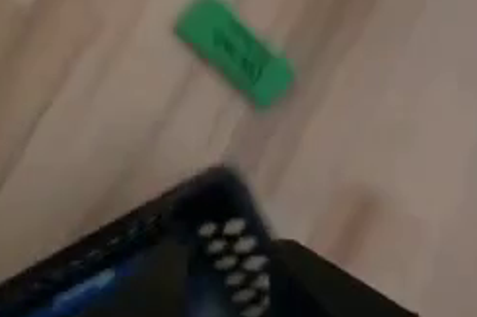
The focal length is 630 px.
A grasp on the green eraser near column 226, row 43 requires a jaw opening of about 0.8 inches.
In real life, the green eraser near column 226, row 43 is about 2.0 inches long.
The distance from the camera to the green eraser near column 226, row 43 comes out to 9.7 inches.
